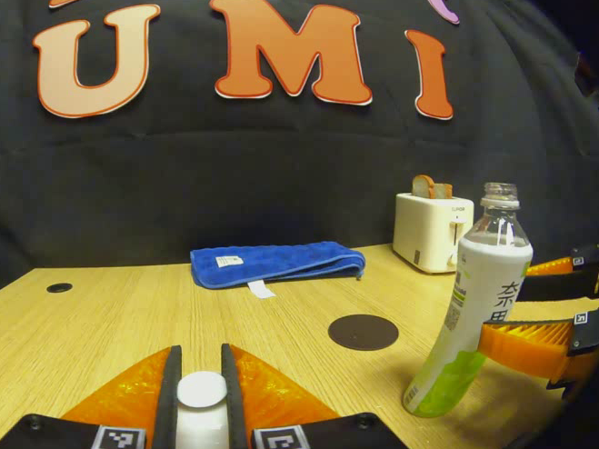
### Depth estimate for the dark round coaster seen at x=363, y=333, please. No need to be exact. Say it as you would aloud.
Three hundred forty-nine millimetres.

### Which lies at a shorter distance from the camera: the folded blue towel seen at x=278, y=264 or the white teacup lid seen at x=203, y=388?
The white teacup lid.

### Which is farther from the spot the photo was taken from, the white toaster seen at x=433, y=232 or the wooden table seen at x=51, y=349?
The white toaster.

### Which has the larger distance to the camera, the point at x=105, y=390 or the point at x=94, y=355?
The point at x=94, y=355.

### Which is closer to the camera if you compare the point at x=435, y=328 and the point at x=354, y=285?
The point at x=435, y=328.

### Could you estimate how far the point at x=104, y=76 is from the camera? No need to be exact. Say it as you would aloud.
Four hundred thirty-four millimetres.

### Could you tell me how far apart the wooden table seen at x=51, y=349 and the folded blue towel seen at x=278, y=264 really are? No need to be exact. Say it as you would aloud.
Four hundred twenty millimetres.

